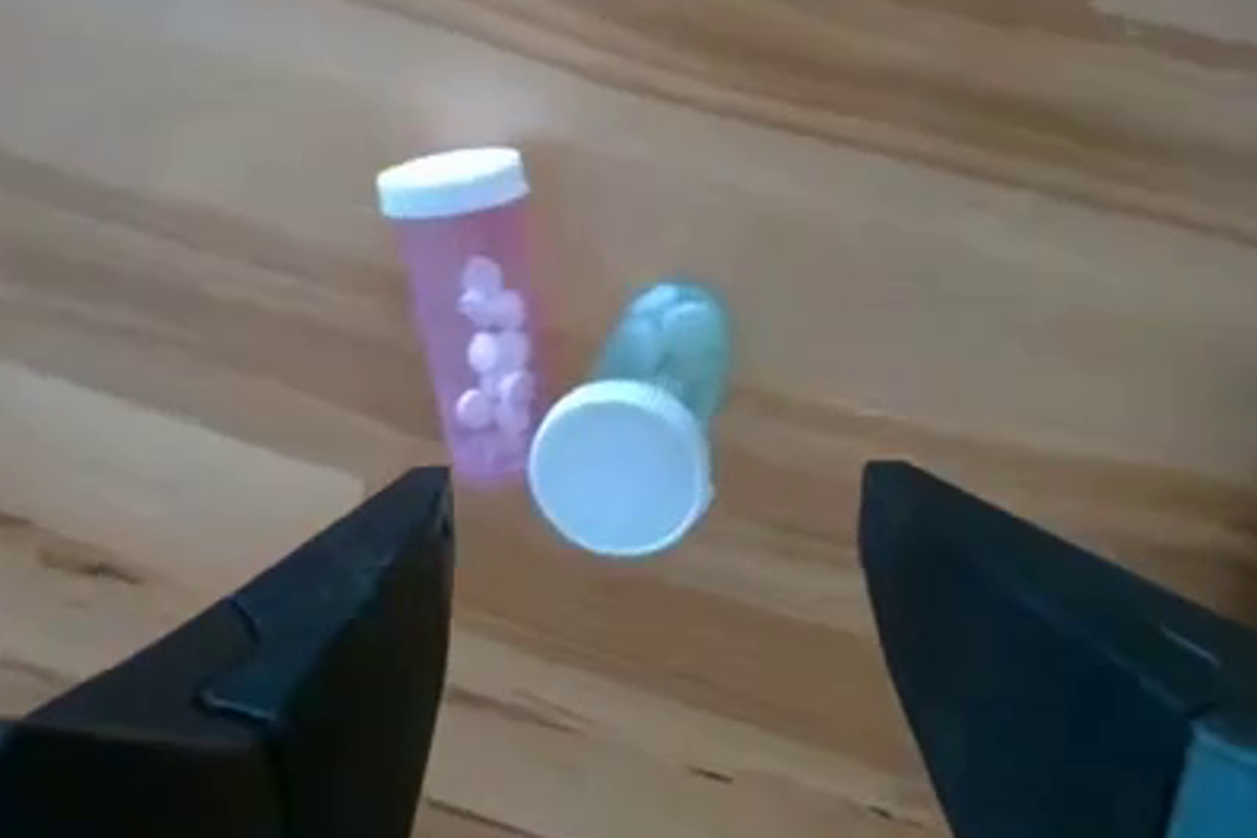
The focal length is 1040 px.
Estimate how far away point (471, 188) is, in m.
0.20
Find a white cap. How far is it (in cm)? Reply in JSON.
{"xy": [623, 449], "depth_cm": 14.8}
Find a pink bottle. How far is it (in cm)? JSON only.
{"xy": [452, 195], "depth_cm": 19.9}
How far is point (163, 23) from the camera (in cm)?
21.0
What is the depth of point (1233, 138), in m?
0.17
